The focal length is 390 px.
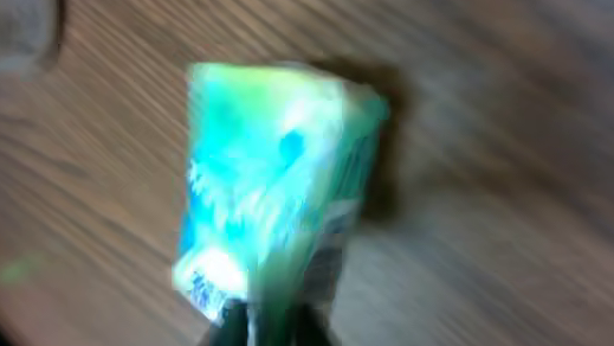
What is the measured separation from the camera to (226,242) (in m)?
0.096

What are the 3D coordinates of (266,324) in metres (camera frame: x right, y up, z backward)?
(-0.009, -0.035, -0.087)

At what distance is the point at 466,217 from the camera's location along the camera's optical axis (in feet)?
0.400

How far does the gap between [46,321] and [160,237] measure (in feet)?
0.501

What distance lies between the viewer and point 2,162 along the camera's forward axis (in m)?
0.226

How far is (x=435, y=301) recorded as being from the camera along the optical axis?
5.25 inches

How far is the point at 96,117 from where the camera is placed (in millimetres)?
180

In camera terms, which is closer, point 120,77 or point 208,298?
point 208,298

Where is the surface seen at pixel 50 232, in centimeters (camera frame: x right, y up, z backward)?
(-15.8, -3.7, -22.4)

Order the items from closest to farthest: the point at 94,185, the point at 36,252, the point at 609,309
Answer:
the point at 609,309
the point at 94,185
the point at 36,252

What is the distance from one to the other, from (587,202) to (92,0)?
19.5cm

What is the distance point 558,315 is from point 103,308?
8.91 inches

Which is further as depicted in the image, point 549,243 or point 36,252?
point 36,252

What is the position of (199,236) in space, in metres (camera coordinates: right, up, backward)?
(-0.030, -0.017, -0.104)

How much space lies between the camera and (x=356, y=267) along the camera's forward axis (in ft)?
0.467

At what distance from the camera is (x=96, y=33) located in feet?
0.544

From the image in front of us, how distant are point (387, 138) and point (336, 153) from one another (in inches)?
1.84

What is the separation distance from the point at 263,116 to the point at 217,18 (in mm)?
68

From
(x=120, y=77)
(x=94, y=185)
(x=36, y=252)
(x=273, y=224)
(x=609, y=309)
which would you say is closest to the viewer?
(x=273, y=224)

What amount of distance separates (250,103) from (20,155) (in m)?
0.197

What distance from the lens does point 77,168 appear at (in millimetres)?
196

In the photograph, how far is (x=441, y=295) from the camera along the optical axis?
132 millimetres

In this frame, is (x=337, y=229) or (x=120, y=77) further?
(x=120, y=77)
